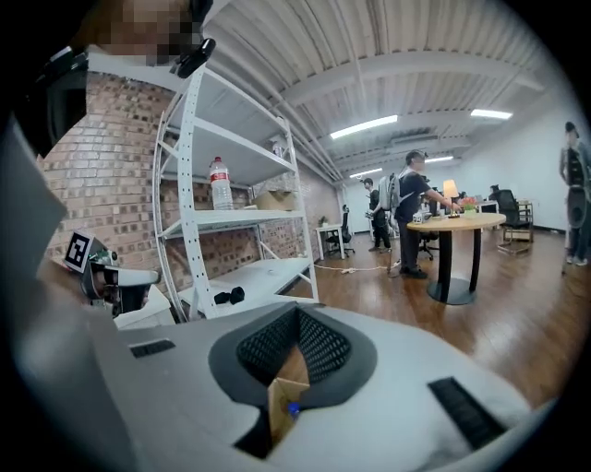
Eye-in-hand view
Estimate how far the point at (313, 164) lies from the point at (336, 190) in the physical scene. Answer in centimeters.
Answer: roughly 213.1 centimeters
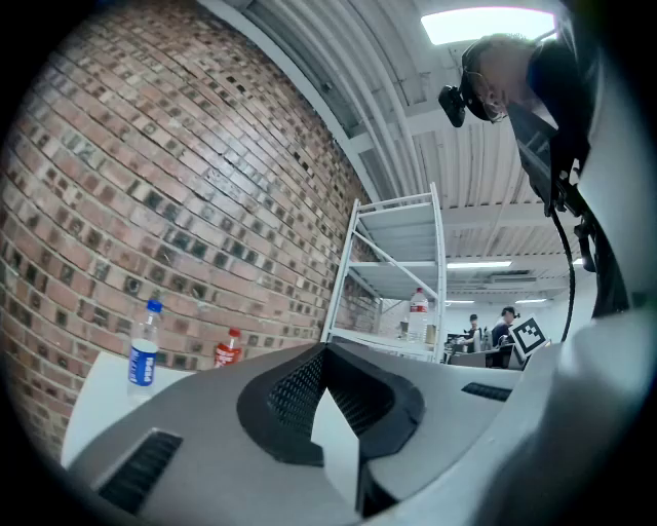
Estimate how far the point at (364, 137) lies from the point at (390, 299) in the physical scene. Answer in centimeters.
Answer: roughly 174.3 centimeters
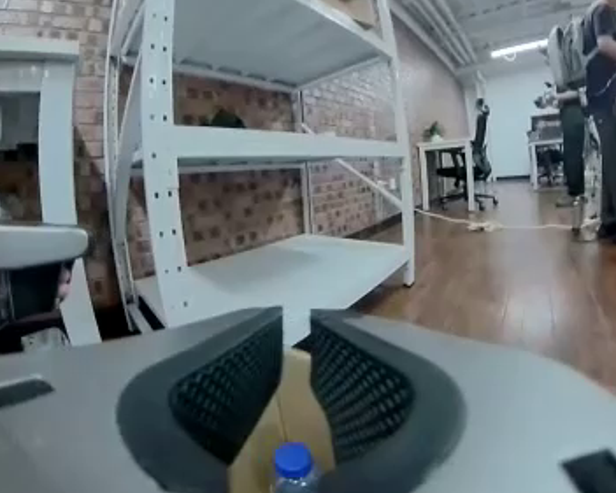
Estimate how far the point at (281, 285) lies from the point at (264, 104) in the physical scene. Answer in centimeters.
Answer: roughly 91.5 centimeters
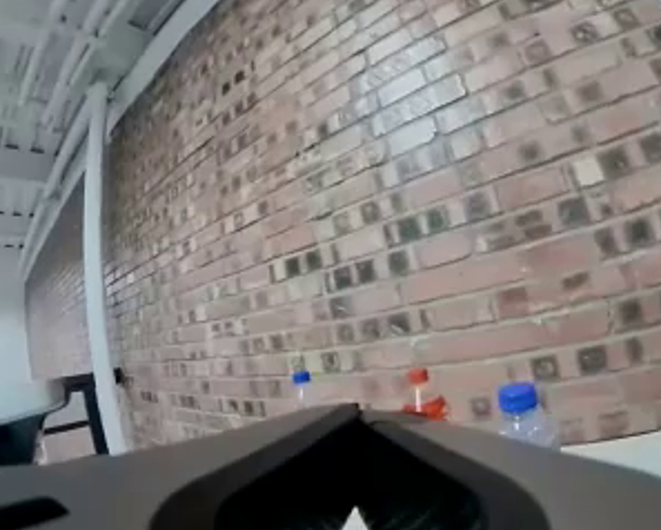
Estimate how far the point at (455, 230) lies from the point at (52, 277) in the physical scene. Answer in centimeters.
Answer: roughly 411.8 centimeters
